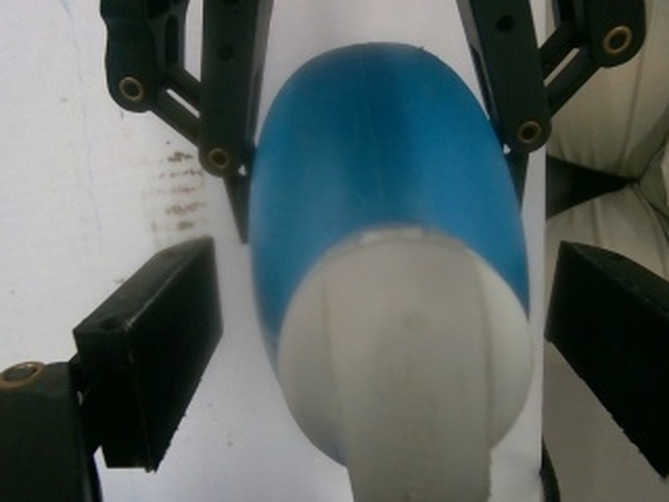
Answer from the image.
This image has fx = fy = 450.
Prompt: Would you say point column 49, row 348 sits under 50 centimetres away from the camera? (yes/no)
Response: Yes

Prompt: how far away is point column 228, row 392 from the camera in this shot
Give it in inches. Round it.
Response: 13 inches

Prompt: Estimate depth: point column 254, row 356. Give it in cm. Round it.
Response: 31 centimetres

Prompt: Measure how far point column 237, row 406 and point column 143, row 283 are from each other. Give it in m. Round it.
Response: 0.26 metres

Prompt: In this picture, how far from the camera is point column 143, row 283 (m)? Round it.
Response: 0.08 metres

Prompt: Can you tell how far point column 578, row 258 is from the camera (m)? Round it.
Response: 0.09 metres

